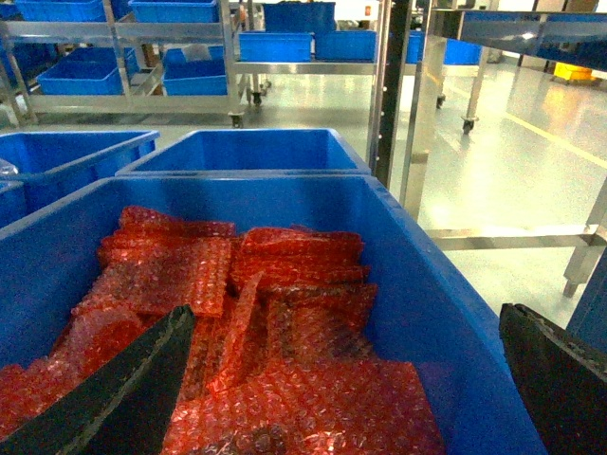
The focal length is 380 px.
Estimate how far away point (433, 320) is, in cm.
24.2
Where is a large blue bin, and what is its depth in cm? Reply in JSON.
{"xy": [211, 152], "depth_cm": 93.1}
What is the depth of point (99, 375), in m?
0.072
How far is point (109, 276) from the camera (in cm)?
38.5
